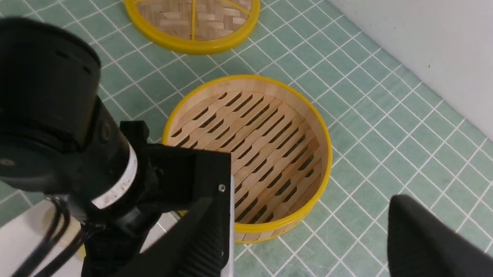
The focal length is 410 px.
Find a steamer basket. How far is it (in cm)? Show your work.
Position in the image: (243, 116)
Endpoints: (207, 82), (305, 215)
Size in pixels = √((305 - 207)² + (215 - 82)²) = 165 px
Physical size ≈ 22.8 cm
Distance = focal length × physical size / size in pixels = 410 × 22.8 / 165 = 56.7 cm
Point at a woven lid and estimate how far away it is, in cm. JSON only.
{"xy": [192, 0], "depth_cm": 68.5}
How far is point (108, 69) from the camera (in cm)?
62.9
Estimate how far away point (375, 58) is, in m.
0.753
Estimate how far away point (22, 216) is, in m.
0.484
